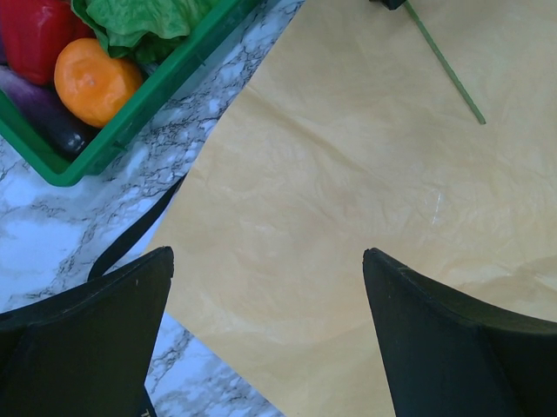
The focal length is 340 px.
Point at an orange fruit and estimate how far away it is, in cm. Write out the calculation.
Position in the image: (96, 82)
Edge pixels: (62, 52), (123, 105)
Size in the image = √((123 - 62)² + (105 - 52)²) = 81 px
True size ≈ 7.4 cm
Depth = focal length · true size / size in the image = 340 · 7.4 / 81 = 31.1 cm
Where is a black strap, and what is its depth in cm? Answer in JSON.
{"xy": [137, 229], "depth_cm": 37.6}
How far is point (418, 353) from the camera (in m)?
0.09
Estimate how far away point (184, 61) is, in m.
0.32
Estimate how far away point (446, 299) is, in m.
0.09
